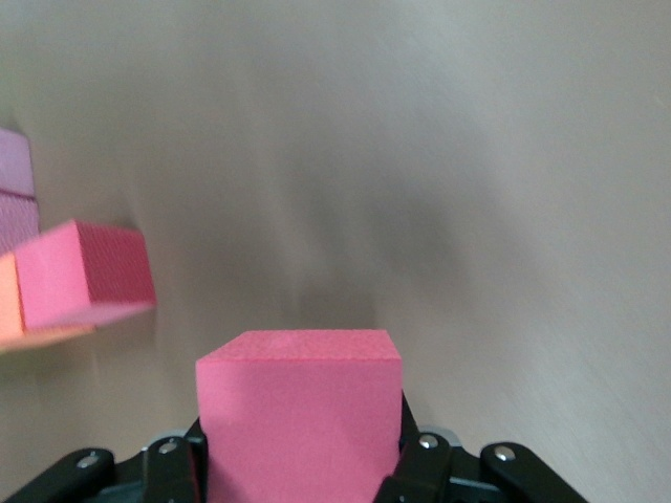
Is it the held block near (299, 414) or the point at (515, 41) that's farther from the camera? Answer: The point at (515, 41) is the farther one.
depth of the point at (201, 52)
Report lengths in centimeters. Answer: About 32.3 cm from the camera.
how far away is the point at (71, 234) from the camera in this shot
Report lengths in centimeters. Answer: Somewhere near 26.4 cm.
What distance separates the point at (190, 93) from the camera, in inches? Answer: About 12.7 in.
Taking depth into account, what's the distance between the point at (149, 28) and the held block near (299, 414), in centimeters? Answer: Just about 36.4 cm.
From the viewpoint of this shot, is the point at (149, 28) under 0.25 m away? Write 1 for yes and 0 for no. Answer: 0
